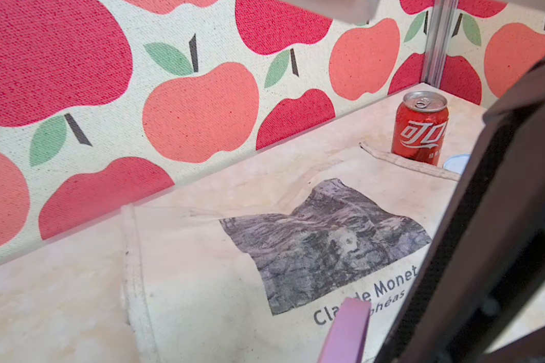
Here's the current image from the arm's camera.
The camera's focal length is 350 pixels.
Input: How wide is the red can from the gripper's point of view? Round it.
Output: Approx. 6 cm
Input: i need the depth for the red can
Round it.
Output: Approx. 42 cm
